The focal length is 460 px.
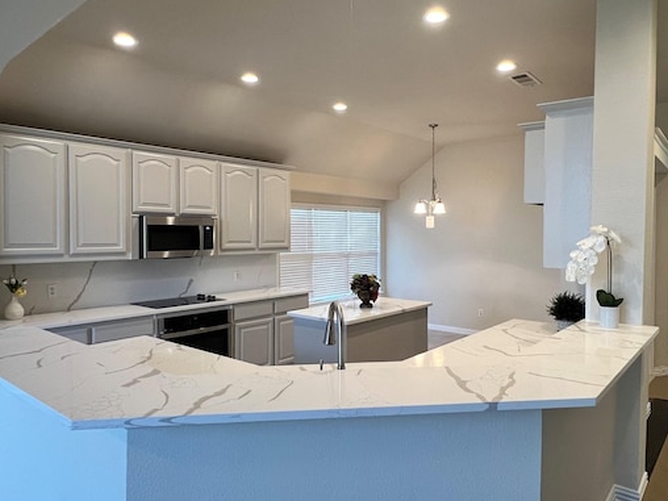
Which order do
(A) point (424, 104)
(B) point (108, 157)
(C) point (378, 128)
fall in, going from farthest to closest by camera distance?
(C) point (378, 128)
(A) point (424, 104)
(B) point (108, 157)

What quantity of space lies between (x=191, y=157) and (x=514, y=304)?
15.2 feet

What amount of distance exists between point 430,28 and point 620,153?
1391 millimetres

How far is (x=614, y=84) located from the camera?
2.31 metres

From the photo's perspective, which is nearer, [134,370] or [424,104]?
[134,370]

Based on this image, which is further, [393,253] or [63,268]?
[393,253]

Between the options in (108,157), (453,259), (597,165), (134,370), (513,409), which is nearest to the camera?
(513,409)

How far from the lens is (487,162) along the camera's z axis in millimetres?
6524

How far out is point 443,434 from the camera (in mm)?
1345

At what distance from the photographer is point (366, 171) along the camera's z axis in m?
6.84

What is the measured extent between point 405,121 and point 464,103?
0.96 meters

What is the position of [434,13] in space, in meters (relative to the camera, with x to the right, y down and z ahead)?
(0.60, -1.40, 2.67)

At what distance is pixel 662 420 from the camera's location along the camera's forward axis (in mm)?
3462

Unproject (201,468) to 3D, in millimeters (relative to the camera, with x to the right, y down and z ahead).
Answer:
(-364, 608, 1327)

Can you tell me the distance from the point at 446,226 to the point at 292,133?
2965mm

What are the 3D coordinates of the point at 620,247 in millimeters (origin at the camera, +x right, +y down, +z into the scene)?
(1517, -14, 2331)

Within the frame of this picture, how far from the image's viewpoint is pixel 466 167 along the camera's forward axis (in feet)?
22.2

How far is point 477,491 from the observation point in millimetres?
1363

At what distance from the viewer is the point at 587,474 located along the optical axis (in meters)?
1.91

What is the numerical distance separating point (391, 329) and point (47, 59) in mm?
3474

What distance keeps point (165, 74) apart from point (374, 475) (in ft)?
11.8

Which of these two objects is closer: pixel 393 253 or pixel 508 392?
pixel 508 392

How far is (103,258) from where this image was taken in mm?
3995
